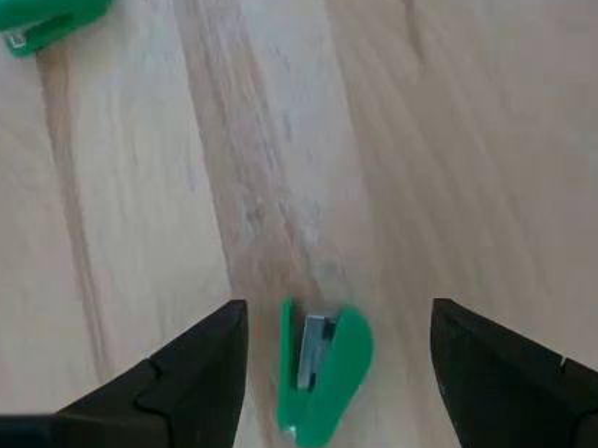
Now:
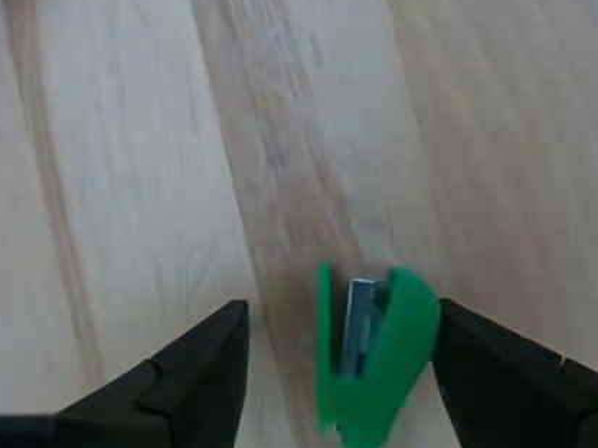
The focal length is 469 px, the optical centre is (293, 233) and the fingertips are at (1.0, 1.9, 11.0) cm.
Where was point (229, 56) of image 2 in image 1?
[220, 133]
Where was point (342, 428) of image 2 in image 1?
[298, 431]
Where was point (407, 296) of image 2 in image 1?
[348, 329]
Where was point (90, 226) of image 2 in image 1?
[106, 265]
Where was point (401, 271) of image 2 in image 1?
[346, 310]
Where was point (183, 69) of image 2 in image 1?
[183, 143]
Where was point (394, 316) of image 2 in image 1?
[338, 345]
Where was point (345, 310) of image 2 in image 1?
[301, 339]
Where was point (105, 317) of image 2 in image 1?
[117, 337]
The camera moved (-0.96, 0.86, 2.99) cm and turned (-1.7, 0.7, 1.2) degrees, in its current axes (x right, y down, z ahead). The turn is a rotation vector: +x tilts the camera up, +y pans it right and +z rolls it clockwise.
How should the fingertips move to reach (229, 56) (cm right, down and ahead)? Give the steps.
Match in image 1: (220, 133)
Lens distortion: small
Without the rotation = (220, 133) rotated by (1.7, -0.7, -1.2) degrees = (211, 120)
Parallax in y = 120 - 56 = 64 px
Pixels from centre = 120 - 233 = -113 px
Depth = (focal length * move down - pixels from centre * move ahead) / parallax = (469 * 0.86 - (-113) * 2.99) / 64 = (403.34 - (-337.87)) / 64 = 741.21 / 64 = 11.6 cm
Right of the camera = (x - centre x) * depth / focal length = (229 - 293) * 11.6 / 469 = -1.6 cm
Down from the camera = (y - centre y) * depth / focal length = (56 - 233) * 11.6 / 469 = -4.4 cm
Offset = (right, down, depth) - fingertips = (-1.6, -4.4, 11.6) - (1.0, 1.9, 11.0) = (-2.6, -6.3, 0.6) cm
Would the fingertips close on that exact spot? no
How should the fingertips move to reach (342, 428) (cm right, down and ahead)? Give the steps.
Match in image 1: (298, 431)
Lens distortion: small
Without the rotation = (298, 431) rotated by (1.7, -0.7, -1.2) degrees = (296, 415)
Parallax in x = 296 - 342 = -46 px
Pixels from centre = 296 - 293 = 3 px
Depth = (focal length * move right - pixels from centre * move ahead) / parallax = (469 * (-0.96) - 3 * 2.99) / (-46) = (-450.24 - 8.97) / (-46) = -459.21 / (-46) = 10.0 cm
Right of the camera = (x - centre x) * depth / focal length = (342 - 293) * 10.0 / 469 = 1.0 cm
Down from the camera = (y - centre y) * depth / focal length = (428 - 233) * 10.0 / 469 = 4.2 cm
Offset = (right, down, depth) - fingertips = (1.0, 4.2, 10.0) - (1.0, 1.9, 11.0) = (0.0, 2.3, -1.0) cm
Would the fingertips close on that exact spot? maybe
